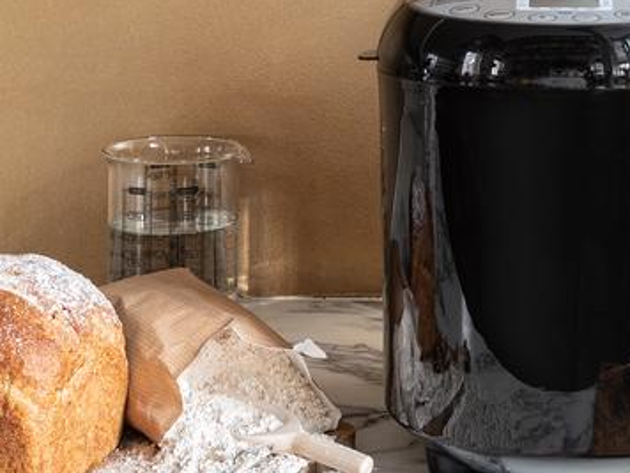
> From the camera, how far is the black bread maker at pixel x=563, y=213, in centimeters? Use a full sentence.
The camera sees the black bread maker at pixel x=563, y=213 at a depth of 138.1 centimeters.
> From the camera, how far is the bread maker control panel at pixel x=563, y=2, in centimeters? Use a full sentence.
The camera sees the bread maker control panel at pixel x=563, y=2 at a depth of 138.5 centimeters.
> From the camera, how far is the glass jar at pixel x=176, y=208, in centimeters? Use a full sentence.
The camera sees the glass jar at pixel x=176, y=208 at a depth of 170.1 centimeters.
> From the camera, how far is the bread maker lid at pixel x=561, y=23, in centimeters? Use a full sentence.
The camera sees the bread maker lid at pixel x=561, y=23 at a depth of 135.8 centimeters.
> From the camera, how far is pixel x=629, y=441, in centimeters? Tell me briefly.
The camera sees pixel x=629, y=441 at a depth of 142.6 centimeters.
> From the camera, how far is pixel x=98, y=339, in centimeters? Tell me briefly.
The camera sees pixel x=98, y=339 at a depth of 145.3 centimeters.
